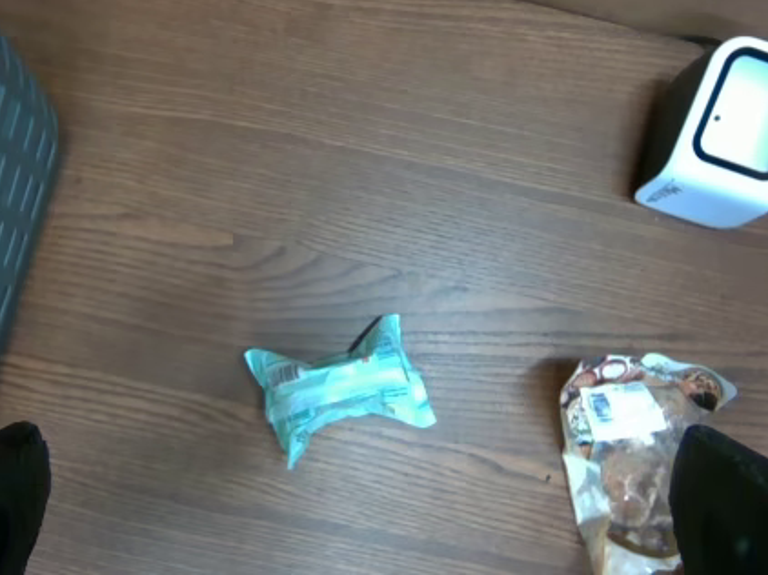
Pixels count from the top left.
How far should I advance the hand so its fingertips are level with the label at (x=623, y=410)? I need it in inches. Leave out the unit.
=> 10.1
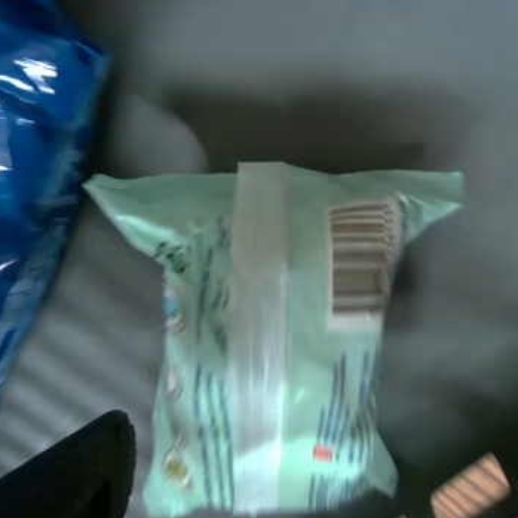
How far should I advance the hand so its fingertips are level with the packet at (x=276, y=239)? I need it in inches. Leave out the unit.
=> 1.0
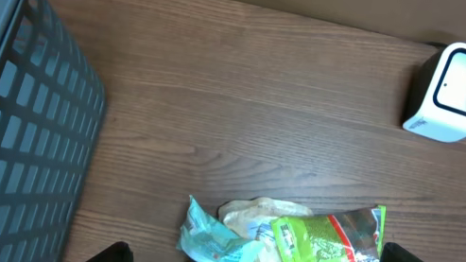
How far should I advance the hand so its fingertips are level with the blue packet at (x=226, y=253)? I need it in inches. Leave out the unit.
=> 8.2
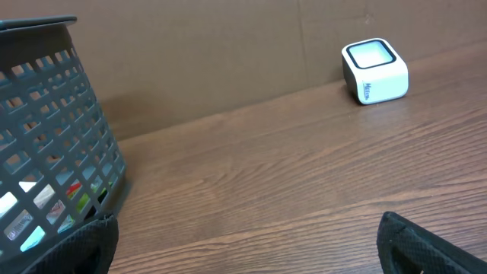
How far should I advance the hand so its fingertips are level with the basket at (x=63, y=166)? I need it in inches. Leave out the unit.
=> 6.8
